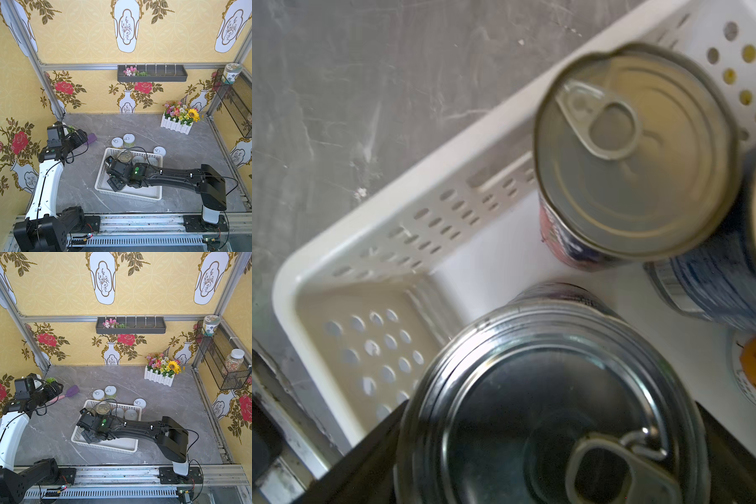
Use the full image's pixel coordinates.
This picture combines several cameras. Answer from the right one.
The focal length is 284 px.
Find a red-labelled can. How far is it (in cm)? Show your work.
Location: (636, 148)
Opposite edges: (621, 48), (651, 260)
Span in the image = sqrt((651 - 621)^2 + (260 - 48)^2) = 214 px
Physical span: about 7.4 cm
Depth = focal length * physical span / span in the image = 284 * 7.4 / 214 = 9.8 cm
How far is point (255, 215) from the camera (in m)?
0.207
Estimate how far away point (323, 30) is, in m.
0.223
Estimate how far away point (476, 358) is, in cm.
8.0
